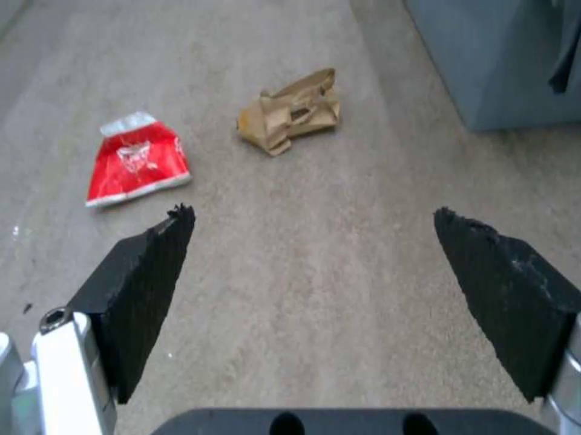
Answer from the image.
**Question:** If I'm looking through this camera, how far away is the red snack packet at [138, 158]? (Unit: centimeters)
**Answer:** 46.0cm.

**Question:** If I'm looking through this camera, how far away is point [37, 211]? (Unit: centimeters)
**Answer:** 47.7cm.

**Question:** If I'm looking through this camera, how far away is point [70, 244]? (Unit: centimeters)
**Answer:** 43.7cm.

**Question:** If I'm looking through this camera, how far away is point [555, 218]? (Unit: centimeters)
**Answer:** 38.6cm.

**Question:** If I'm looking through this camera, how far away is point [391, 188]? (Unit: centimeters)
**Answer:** 43.5cm.

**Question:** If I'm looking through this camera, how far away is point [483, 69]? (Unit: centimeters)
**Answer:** 41.7cm.

